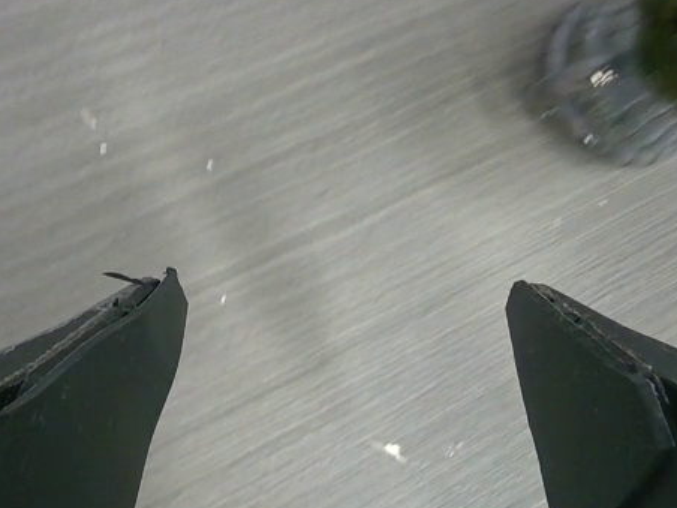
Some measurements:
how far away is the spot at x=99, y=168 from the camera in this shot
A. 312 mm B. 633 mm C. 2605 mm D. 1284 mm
A
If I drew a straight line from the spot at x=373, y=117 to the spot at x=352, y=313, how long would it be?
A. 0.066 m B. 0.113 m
B
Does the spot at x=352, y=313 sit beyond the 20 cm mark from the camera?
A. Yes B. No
A
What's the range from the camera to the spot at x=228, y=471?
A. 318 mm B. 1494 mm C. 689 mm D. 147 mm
A
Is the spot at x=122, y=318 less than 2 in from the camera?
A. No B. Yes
A
